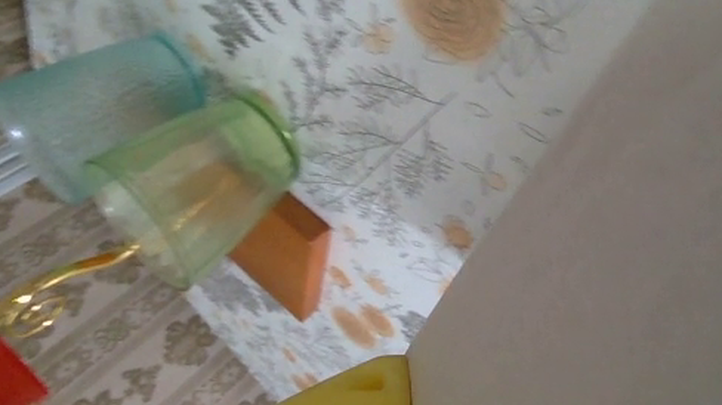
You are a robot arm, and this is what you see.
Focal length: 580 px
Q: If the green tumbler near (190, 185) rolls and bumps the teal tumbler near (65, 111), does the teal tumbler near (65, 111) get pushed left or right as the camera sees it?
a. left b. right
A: a. left
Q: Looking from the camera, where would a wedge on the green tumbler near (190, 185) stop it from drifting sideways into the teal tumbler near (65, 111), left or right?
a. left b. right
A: a. left
